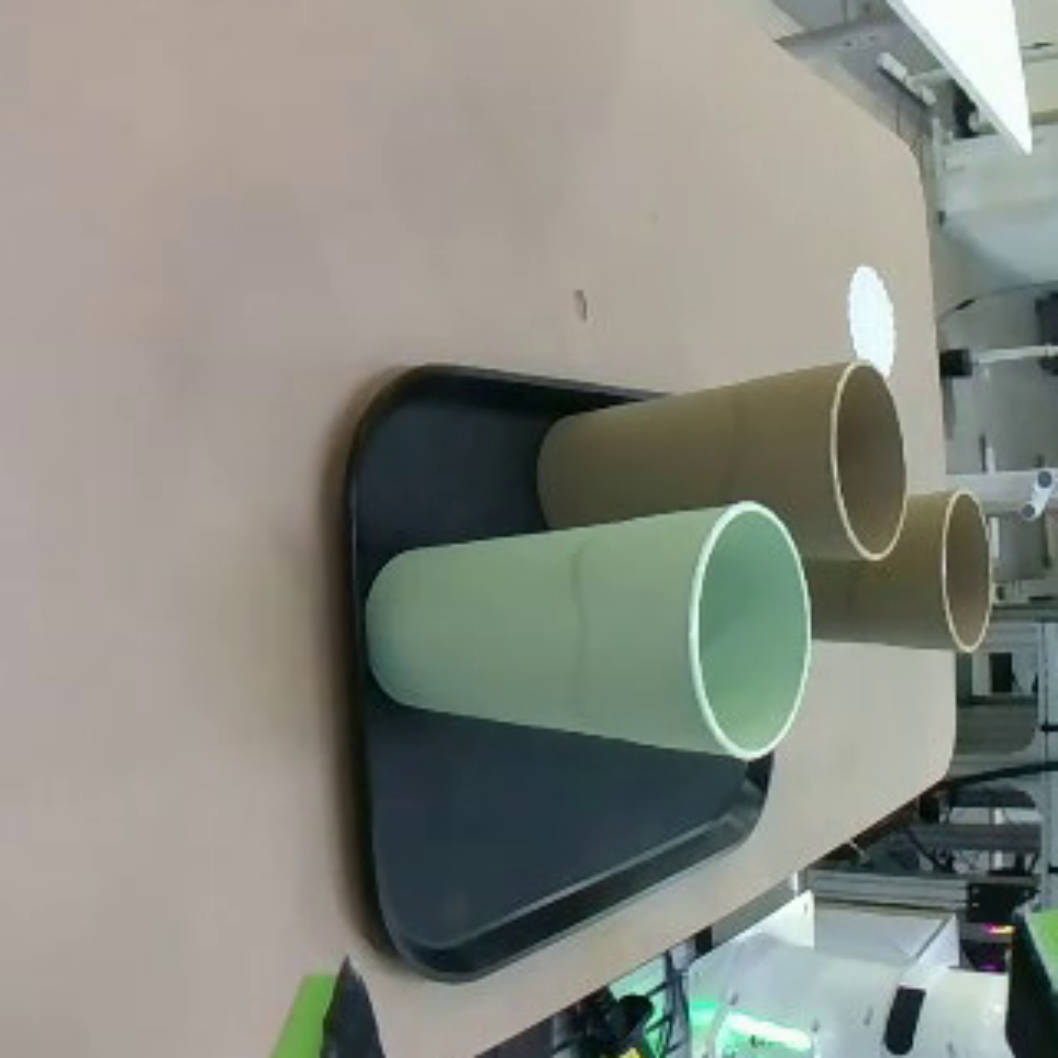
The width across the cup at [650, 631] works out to 7.1 centimeters.
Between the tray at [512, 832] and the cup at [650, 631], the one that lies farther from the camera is the tray.
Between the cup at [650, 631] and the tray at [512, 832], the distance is 20.2 centimeters.
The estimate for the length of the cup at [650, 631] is 17.1 centimeters.
